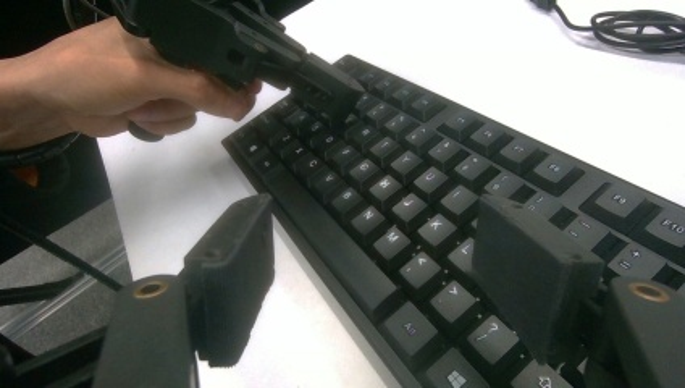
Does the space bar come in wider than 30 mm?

No

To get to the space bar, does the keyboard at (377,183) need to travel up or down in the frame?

down

